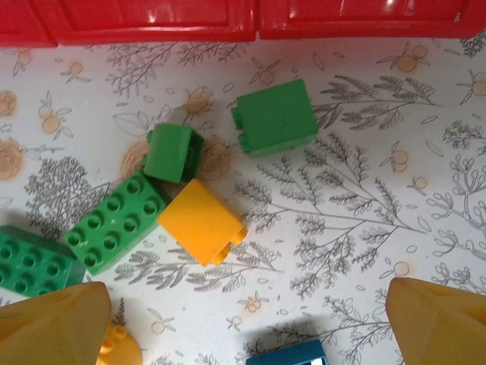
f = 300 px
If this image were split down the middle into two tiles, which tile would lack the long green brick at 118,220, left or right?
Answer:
Right
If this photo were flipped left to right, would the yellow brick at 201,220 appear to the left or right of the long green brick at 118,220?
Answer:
Left
